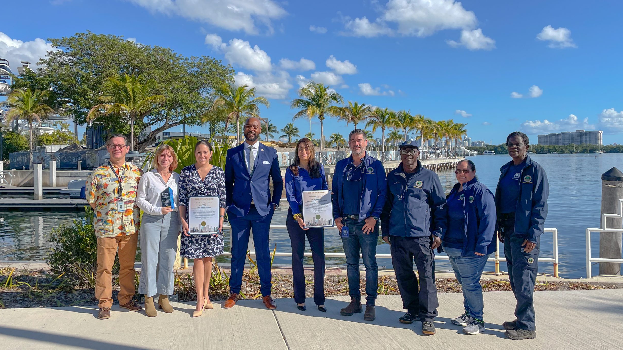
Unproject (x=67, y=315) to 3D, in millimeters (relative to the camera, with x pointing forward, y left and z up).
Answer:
(4171, 2546, -1471)

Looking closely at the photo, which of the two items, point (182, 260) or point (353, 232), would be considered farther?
point (182, 260)

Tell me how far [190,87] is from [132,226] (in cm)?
3703

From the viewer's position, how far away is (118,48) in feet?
114

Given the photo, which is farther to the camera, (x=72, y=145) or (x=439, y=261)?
(x=72, y=145)

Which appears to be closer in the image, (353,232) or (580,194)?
(353,232)

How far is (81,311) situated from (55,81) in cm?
3824

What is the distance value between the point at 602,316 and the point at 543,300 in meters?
0.62

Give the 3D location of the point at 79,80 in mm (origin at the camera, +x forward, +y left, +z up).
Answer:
(34435, 20122, 8168)

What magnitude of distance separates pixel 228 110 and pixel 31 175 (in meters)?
15.8

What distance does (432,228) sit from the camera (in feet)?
13.2

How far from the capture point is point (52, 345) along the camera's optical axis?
351 centimetres

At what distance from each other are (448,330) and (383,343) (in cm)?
76

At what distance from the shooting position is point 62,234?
5043 mm

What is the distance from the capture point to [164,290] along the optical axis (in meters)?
4.30

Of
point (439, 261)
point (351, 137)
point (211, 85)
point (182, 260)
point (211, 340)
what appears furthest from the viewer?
point (211, 85)

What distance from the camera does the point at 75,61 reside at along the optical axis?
3489 cm

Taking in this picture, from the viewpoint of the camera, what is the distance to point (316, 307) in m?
4.50

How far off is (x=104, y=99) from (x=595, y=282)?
3414 centimetres

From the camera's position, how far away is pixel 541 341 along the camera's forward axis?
359 cm

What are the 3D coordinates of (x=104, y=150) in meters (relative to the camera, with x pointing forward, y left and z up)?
(35.41, 18.39, 2.18)

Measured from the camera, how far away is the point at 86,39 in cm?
3459

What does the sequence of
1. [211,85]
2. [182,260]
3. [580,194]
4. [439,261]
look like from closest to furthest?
[182,260] → [439,261] → [580,194] → [211,85]
